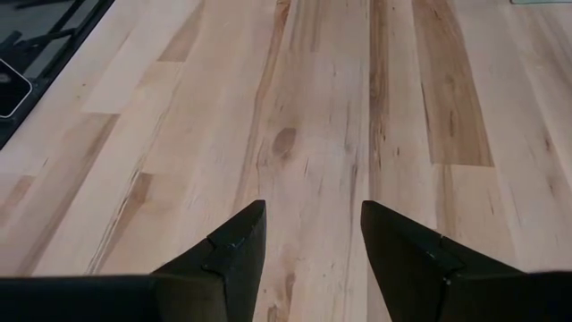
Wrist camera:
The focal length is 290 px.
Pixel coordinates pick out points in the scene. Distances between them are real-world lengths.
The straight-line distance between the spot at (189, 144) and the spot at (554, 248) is 0.263 meters.
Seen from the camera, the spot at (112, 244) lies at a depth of 0.202 meters.
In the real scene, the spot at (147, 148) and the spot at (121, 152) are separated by 0.022 meters, point to point.
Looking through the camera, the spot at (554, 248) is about 0.176 meters away.
